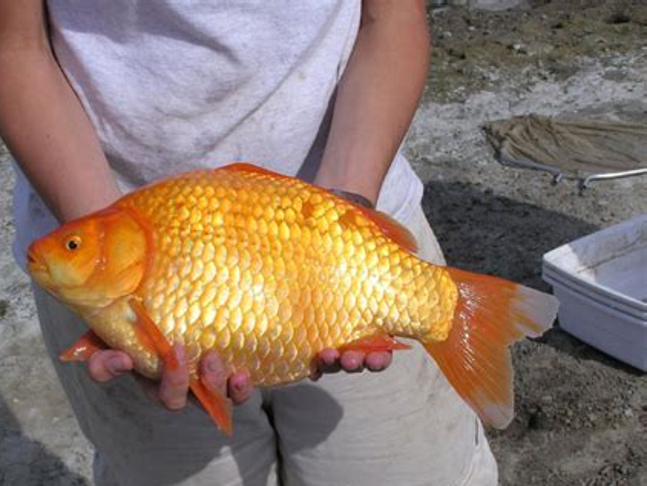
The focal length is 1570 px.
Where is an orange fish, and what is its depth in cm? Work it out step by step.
Position in the image: (278, 288)
Edges: (29, 252), (549, 325)
Apparent span = √((549 − 29)² + (325 − 252)²) = 525 px
Actual span ≈ 38.0 cm
Distance from the camera = focal length × actual span ÷ apparent span = 1570 × 38.0 ÷ 525 = 113.6 cm
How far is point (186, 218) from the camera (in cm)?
113.1
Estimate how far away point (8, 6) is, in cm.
121.9
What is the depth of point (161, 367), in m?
1.12
